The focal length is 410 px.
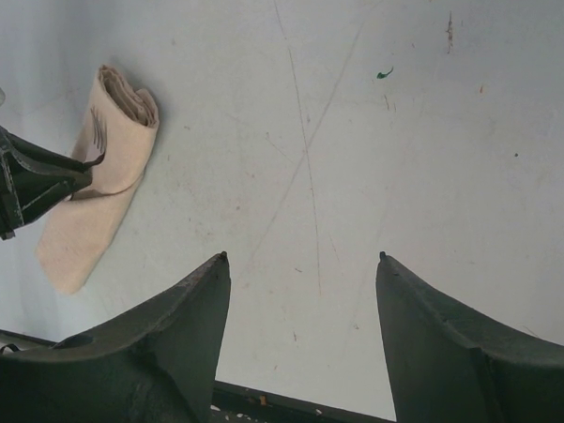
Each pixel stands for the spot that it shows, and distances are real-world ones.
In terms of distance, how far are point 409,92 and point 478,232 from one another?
10.0cm

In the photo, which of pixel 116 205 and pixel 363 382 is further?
pixel 116 205

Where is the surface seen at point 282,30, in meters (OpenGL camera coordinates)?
(0.000, 0.136, -0.306)

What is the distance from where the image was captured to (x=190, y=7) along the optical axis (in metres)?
0.352

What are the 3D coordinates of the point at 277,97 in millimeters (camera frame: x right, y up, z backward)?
(-3, 89, -316)

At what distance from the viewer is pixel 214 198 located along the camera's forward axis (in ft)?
1.202

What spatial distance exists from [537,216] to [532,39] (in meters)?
0.100

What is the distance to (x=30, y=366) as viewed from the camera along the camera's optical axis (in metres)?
0.043

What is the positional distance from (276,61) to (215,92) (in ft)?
0.217

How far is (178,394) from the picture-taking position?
91 millimetres

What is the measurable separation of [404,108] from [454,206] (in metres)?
0.072

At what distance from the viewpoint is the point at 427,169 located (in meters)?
0.259

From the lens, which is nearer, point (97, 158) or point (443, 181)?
point (443, 181)

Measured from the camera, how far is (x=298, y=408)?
0.347 metres

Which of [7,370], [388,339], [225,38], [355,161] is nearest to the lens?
[7,370]

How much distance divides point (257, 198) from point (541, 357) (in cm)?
29.0

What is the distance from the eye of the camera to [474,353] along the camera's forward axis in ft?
0.208

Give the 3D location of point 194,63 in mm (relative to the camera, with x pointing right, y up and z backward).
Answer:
(-75, 129, -358)

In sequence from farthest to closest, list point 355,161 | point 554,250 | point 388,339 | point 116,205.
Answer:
1. point 116,205
2. point 355,161
3. point 554,250
4. point 388,339

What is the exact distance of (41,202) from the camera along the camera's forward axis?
39.6 cm

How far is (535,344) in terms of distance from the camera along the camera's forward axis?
70mm
